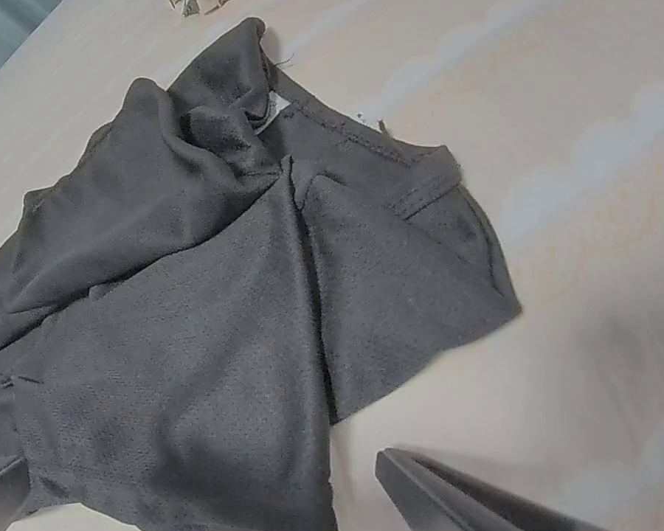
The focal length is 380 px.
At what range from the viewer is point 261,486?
0.10m

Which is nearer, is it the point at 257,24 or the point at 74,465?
the point at 74,465

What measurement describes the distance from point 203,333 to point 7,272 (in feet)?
0.71

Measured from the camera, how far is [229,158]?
15.6 cm

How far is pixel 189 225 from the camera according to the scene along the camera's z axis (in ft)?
0.49

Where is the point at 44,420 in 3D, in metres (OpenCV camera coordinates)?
(-0.111, 0.065, 0.117)

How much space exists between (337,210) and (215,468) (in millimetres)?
89

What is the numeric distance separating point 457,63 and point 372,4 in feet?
0.24

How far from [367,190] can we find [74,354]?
13.9 cm

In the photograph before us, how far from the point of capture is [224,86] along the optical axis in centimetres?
19.7

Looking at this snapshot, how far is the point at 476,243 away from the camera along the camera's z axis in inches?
4.51

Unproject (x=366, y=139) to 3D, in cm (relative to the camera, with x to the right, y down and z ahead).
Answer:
(1.5, -4.9, 15.3)

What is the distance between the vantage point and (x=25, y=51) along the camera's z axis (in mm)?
724

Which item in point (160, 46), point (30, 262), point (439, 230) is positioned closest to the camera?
point (439, 230)

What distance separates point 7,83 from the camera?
637 millimetres

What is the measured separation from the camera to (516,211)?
4.72 inches

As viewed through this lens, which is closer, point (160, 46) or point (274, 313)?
point (274, 313)

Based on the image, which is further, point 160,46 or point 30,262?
point 160,46

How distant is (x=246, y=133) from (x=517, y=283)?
11.2cm

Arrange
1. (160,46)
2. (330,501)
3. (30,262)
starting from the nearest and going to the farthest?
(330,501), (30,262), (160,46)

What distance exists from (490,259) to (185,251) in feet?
0.36

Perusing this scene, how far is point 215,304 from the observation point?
130mm

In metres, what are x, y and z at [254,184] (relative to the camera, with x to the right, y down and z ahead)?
(-0.029, -0.031, 0.145)
